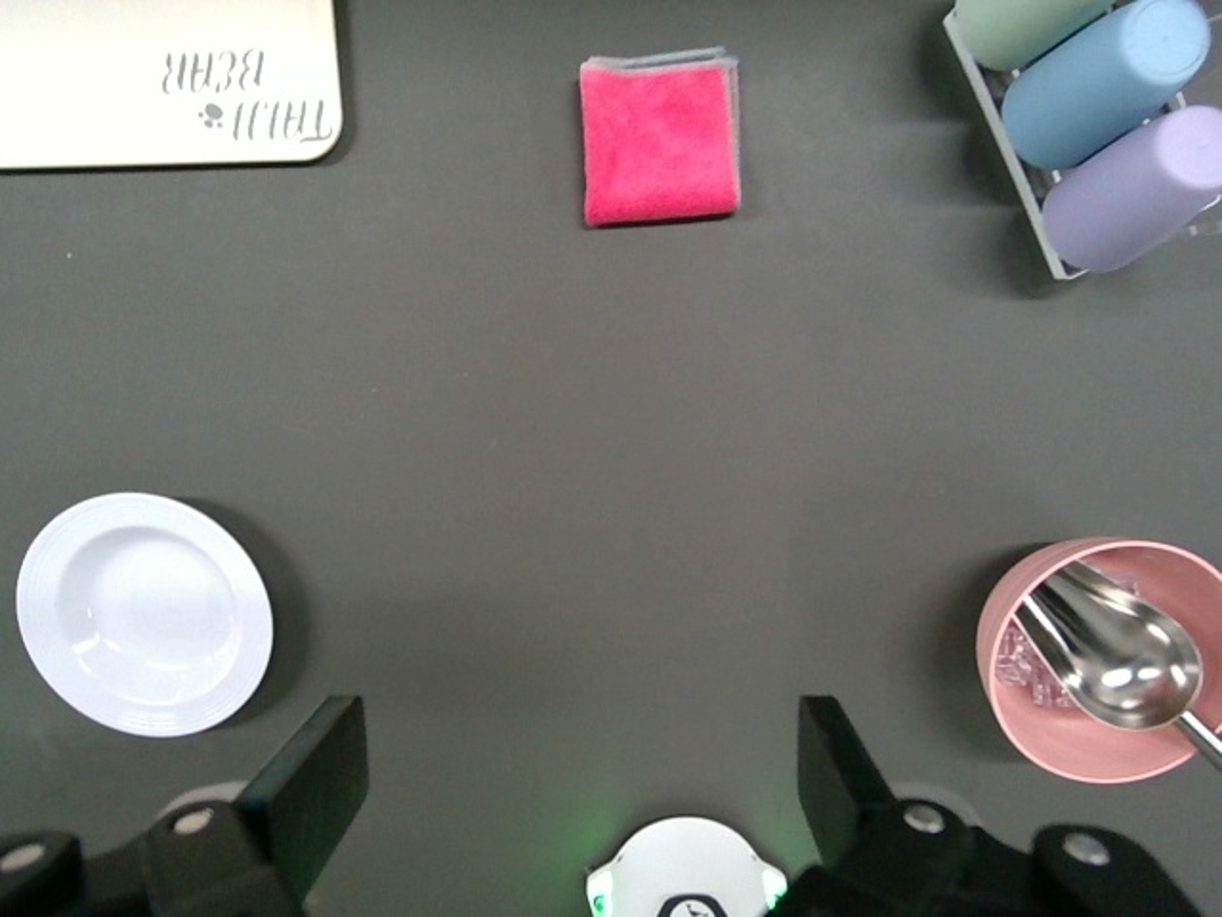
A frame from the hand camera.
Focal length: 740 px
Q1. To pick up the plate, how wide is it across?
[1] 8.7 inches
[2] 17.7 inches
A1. 1

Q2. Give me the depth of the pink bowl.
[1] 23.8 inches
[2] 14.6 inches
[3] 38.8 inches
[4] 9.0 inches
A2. 1

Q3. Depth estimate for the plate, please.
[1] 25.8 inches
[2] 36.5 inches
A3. 1

